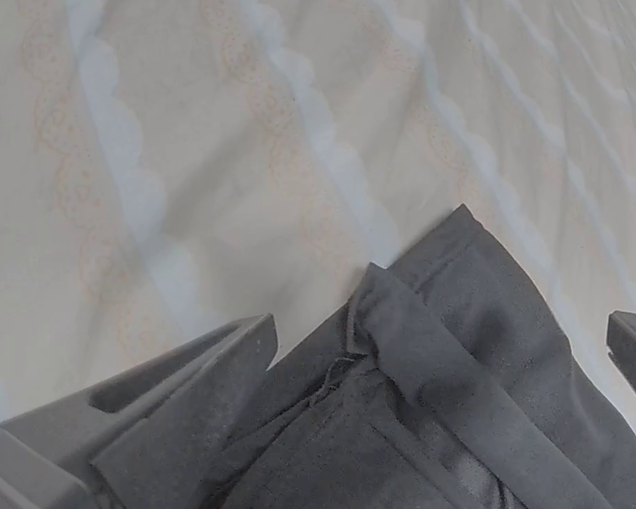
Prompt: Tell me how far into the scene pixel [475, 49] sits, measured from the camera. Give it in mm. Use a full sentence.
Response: The estimated depth of pixel [475, 49] from the camera is 196 mm.

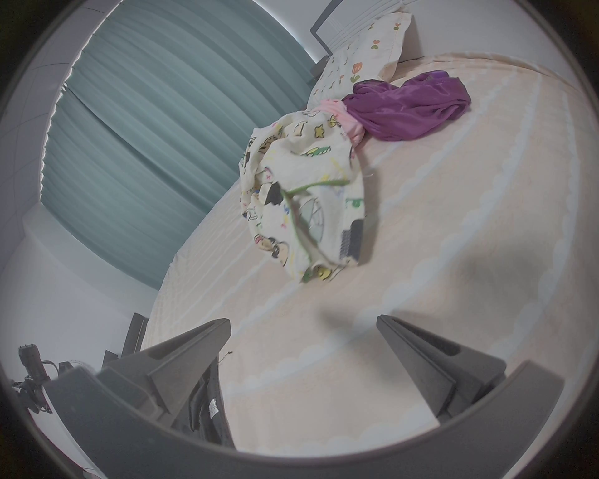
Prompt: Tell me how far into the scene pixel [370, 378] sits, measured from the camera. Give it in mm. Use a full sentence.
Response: The estimated depth of pixel [370, 378] from the camera is 83 mm.

